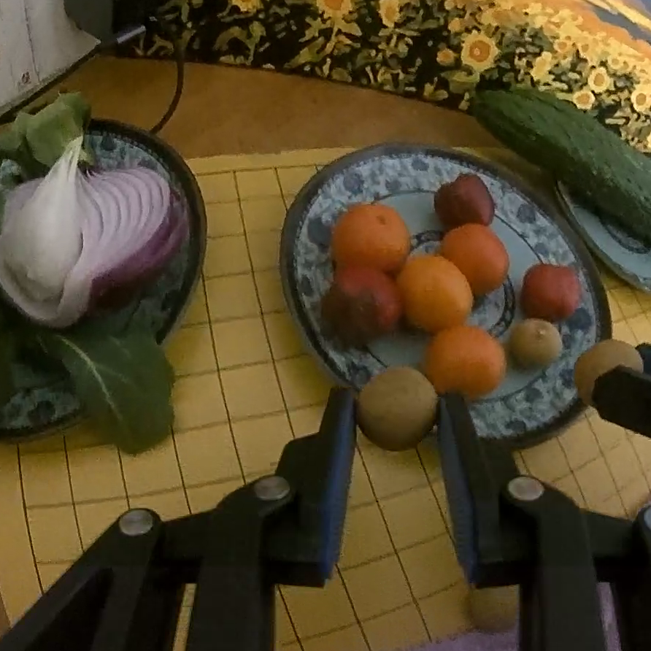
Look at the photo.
(1) If the image's left-right axis were kept as is, which side of the halved onion located at <90, 250> would the cucumber located at <615, 185> be on: right or left? Format: JSON
Solution: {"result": "right"}
(2) If the photo is cropped starting at the upper edge, would the halved onion located at <90, 250> be removed before the kiwi located at <396, 409>? Format: JSON
Solution: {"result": "yes"}
(3) Suppose the image is rotated 180 degrees. Which of the cucumber located at <615, 185> or the kiwi located at <396, 409> would end up nearer the bottom edge? Format: JSON
Solution: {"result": "the cucumber"}
(4) Should a gripper that must stay clear of the halved onion located at <90, 250> avoid moving right from the kiwi located at <396, 409>, as seen by the camera? Format: JSON
Solution: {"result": "no"}
(5) First claim: the halved onion located at <90, 250> is not nearer the camera than the cucumber located at <615, 185>. Second claim: the cucumber located at <615, 185> is not nearer the camera than the halved onion located at <90, 250>. Which is mistaken, the first claim or the second claim? Format: JSON
Solution: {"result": "the first claim"}
(6) With only a small cloth at hand, which would be easier to cover completely, the kiwi located at <396, 409> or the cucumber located at <615, 185>? Format: JSON
Solution: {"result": "the kiwi"}
